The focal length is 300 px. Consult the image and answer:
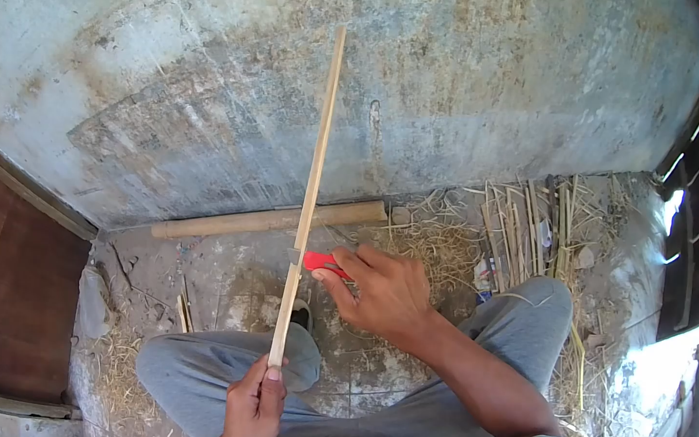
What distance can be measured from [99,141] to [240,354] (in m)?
0.690

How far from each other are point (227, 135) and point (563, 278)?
3.407ft

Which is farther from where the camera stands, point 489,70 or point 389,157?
point 389,157

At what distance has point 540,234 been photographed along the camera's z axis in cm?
82.5

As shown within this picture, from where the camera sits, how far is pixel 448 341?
29.9 centimetres

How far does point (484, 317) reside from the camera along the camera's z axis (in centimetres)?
40.8

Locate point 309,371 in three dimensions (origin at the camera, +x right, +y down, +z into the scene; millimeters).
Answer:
(-88, 387, 685)

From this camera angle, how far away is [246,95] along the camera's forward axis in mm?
585

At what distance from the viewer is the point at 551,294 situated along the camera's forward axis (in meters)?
0.322

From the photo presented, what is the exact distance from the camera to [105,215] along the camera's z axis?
915 millimetres

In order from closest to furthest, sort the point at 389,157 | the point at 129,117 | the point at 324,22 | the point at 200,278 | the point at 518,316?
the point at 518,316, the point at 324,22, the point at 129,117, the point at 389,157, the point at 200,278

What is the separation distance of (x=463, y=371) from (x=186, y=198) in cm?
93.7

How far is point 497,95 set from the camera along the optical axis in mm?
622

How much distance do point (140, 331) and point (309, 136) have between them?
88.1 centimetres

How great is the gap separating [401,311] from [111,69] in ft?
2.329

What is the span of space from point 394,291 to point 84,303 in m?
1.209

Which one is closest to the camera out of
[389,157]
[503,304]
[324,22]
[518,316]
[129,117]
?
[518,316]

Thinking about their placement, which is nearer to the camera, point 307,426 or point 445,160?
point 307,426

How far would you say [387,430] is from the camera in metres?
0.342

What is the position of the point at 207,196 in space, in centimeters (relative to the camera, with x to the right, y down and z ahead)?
(-45.7, -7.5, 89.4)

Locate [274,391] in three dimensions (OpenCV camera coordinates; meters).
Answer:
(-0.074, 0.189, 0.279)

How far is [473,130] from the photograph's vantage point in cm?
72.9
